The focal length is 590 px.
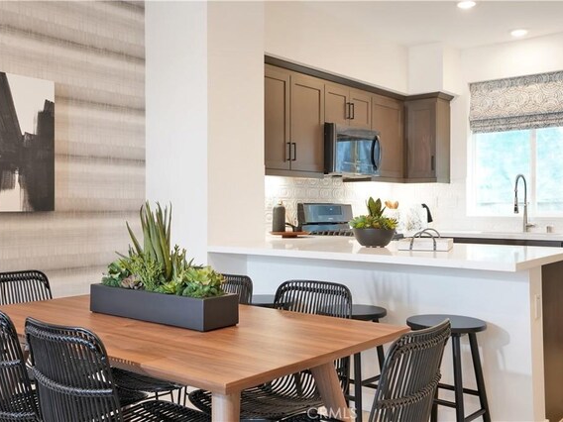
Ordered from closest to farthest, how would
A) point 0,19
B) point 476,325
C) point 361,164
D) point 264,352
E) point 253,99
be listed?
point 264,352
point 476,325
point 0,19
point 253,99
point 361,164

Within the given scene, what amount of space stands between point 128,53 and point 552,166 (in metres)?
3.90

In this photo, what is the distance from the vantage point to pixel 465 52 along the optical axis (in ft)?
19.4

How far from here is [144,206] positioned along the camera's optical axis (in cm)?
391

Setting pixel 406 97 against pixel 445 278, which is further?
pixel 406 97

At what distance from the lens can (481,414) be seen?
103 inches

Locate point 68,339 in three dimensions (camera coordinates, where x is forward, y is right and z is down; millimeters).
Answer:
(1517, -546, 330)

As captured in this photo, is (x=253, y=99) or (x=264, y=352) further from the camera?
(x=253, y=99)

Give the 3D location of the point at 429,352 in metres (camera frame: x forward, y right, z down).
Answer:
(1.53, 0.39, 0.37)

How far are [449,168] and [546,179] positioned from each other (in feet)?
3.09

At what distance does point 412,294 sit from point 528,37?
140 inches

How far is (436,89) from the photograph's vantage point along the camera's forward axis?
5640mm

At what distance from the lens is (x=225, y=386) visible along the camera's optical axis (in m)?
1.33

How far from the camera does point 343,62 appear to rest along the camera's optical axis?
491 centimetres

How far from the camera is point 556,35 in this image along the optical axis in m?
5.33

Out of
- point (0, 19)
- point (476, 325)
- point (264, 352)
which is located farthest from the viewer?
point (0, 19)

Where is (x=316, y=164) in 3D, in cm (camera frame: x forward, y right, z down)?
(481, 29, -38)

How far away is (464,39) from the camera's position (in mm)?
5517

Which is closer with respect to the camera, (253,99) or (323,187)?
(253,99)

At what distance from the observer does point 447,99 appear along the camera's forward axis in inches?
234

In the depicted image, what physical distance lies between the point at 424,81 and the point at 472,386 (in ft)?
11.8

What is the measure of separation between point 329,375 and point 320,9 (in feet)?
11.4

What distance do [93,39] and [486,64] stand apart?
12.6 feet
